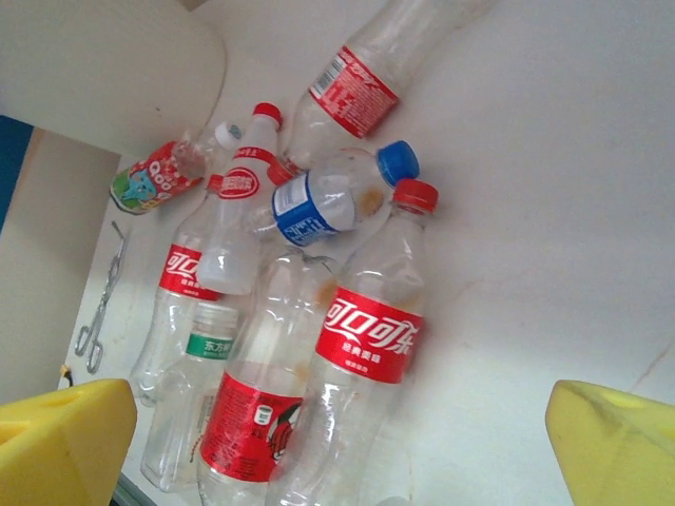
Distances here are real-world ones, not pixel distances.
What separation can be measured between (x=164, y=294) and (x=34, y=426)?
36.4 cm

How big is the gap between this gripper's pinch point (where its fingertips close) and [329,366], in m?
0.166

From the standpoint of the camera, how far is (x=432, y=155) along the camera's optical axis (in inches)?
12.50

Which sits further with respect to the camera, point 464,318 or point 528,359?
point 464,318

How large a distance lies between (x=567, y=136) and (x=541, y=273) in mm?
88

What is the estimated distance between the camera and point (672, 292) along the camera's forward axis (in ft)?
0.673

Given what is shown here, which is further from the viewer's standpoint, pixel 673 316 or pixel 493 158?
pixel 493 158

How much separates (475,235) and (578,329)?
0.280 feet

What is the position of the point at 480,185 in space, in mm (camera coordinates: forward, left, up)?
(286, -100, 47)

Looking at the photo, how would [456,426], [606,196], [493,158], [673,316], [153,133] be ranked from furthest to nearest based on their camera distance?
[153,133], [493,158], [456,426], [606,196], [673,316]

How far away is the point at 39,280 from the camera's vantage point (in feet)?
2.319

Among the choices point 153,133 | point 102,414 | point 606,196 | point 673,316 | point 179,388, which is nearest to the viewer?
point 102,414

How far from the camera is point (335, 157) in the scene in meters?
0.308

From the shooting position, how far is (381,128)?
0.358 metres

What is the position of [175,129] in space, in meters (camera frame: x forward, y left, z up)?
(0.551, 0.214, 0.166)

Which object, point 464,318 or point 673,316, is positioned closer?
point 673,316

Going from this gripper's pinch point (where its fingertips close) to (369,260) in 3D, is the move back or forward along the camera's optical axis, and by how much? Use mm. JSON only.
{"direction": "forward", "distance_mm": 177}

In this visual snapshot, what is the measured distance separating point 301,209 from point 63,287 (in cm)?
62.5

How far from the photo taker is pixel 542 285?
0.245 m

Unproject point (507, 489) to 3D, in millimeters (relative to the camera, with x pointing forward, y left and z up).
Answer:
(230, -97, -133)

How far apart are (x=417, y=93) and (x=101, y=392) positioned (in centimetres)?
32.5

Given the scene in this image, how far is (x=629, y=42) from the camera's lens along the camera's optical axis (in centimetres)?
24.5

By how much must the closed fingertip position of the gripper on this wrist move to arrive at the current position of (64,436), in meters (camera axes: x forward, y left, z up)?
(-0.022, 0.049, 0.001)

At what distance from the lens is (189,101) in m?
0.539

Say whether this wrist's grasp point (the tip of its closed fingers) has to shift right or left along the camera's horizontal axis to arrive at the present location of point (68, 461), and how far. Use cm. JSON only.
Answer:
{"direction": "left", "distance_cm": 4.9}

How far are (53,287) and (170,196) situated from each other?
0.364 m

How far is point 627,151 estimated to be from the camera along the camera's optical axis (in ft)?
0.764
